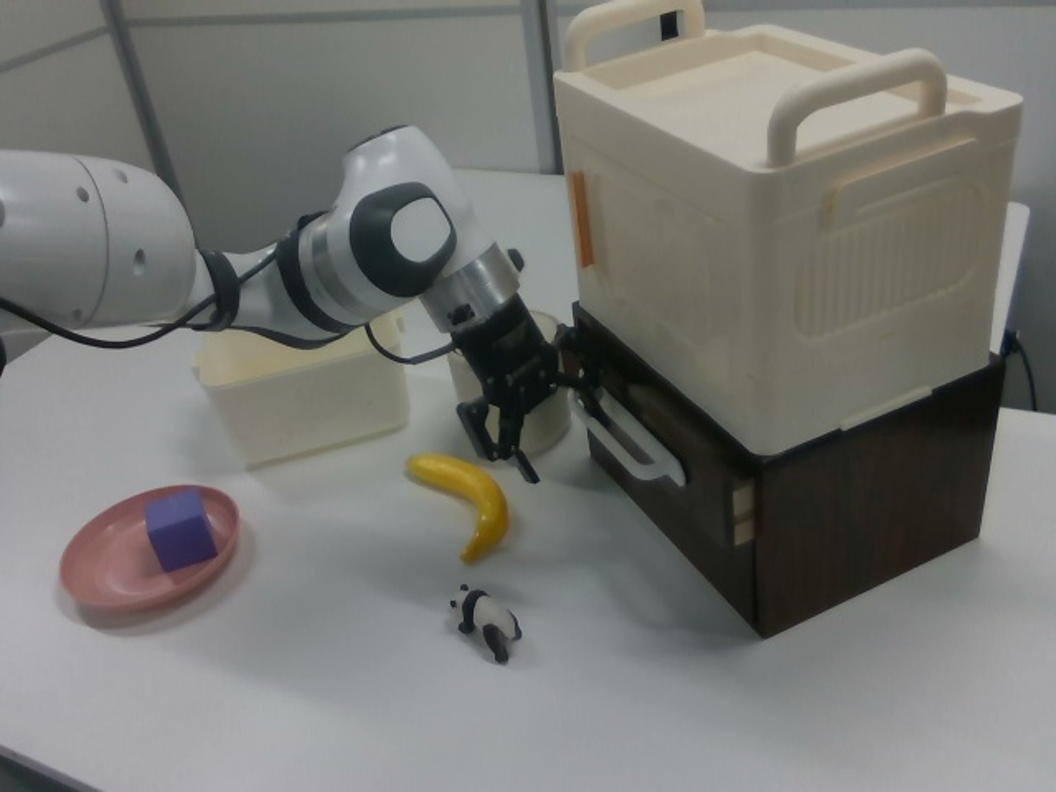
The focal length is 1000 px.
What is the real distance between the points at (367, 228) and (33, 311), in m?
0.267
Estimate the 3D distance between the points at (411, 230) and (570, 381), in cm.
23.5
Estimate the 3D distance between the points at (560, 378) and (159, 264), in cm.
42.1
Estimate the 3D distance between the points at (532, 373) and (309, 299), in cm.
22.7
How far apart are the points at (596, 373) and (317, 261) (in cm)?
30.3
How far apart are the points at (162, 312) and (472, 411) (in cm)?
32.7
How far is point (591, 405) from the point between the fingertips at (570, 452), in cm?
5.1
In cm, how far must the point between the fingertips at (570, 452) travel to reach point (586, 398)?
5.6
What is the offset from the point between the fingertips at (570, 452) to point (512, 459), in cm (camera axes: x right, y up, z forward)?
-5.6, -0.4, -3.4
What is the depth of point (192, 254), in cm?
65.5
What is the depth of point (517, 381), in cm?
93.6
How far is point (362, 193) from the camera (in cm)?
80.4
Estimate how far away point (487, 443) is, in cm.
92.5
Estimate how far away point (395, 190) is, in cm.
81.3
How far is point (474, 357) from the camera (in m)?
0.913
